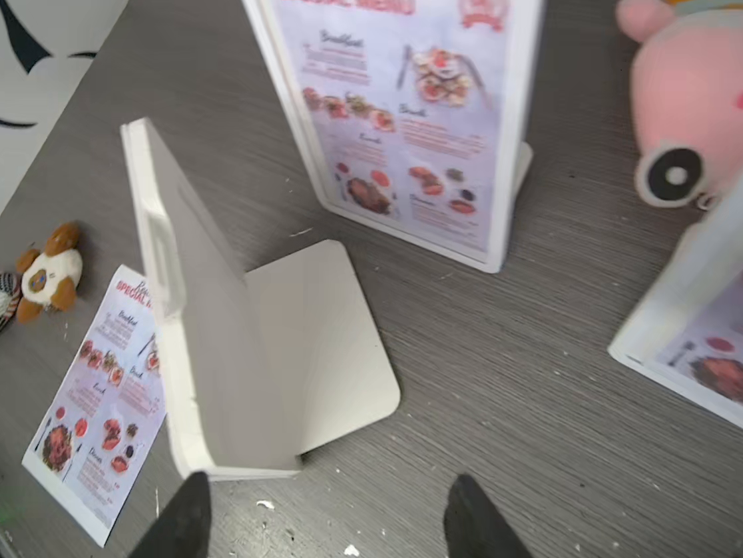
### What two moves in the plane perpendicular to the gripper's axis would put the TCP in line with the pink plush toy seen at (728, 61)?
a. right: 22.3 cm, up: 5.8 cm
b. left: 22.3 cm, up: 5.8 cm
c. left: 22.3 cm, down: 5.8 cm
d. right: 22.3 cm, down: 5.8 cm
a.

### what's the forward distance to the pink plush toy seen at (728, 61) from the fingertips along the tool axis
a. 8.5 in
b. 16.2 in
a.

